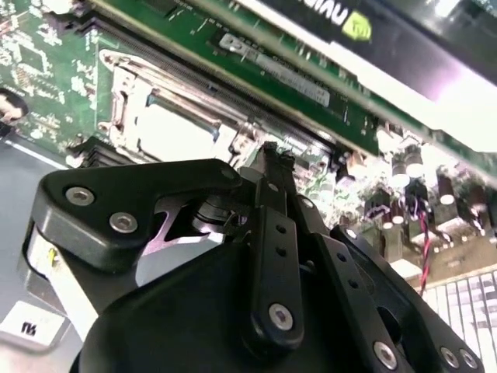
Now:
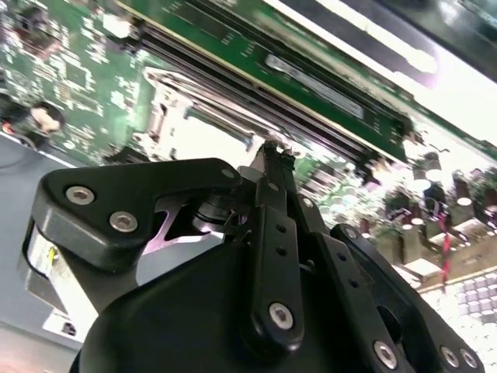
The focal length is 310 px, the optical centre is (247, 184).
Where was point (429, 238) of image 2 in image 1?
[411, 238]
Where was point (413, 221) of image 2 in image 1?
[394, 219]
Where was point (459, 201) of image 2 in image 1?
[442, 199]
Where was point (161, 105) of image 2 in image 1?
[122, 91]
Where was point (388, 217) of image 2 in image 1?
[367, 214]
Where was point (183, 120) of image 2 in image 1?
[146, 107]
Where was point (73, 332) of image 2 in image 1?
[32, 332]
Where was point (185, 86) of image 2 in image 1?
[144, 71]
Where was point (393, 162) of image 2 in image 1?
[367, 156]
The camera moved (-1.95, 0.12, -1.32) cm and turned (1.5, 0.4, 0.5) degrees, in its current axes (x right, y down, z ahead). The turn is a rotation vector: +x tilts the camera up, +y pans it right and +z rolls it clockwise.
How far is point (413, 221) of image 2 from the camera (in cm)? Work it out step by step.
Match in image 1: (394, 219)
Lens distortion: small
Without the rotation = (394, 219) rotated by (-1.5, -0.4, -0.5) degrees = (392, 226)
Disparity in x = 392 - 413 = -21 px
Pixels from centre = 392 - 247 = 145 px
Depth = (focal length × move right - pixels from centre × move ahead) / disparity = (310 × (-1.95) - 145 × (-1.32)) / (-21) = (-604.5 - (-191.4)) / (-21) = -413.1 / (-21) = 19.7 cm
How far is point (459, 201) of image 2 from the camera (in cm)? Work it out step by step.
Match in image 1: (442, 199)
Lens distortion: small
Without the rotation = (442, 199) rotated by (-1.5, -0.4, -0.5) degrees = (439, 205)
Disparity in x = 439 - 459 = -20 px
Pixels from centre = 439 - 247 = 192 px
Depth = (focal length × move right - pixels from centre × move ahead) / disparity = (310 × (-1.95) - 192 × (-1.32)) / (-20) = (-604.5 - (-253.44)) / (-20) = -351.06 / (-20) = 17.6 cm
